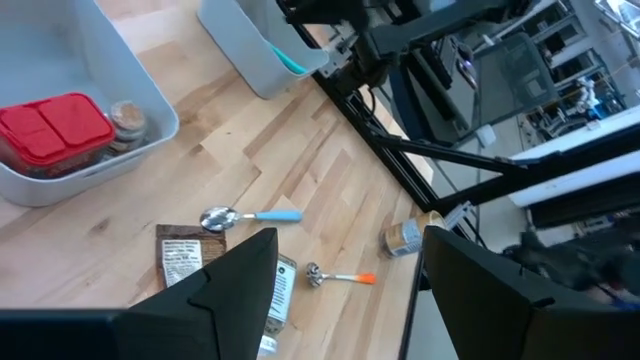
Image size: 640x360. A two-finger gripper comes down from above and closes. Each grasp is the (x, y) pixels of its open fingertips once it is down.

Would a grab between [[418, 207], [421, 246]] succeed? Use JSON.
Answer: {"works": true}

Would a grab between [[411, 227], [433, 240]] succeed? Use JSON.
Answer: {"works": false, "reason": "slips"}

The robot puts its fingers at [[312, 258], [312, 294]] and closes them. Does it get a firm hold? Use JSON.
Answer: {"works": true}

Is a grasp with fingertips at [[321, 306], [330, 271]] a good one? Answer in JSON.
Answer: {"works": false, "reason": "misses"}

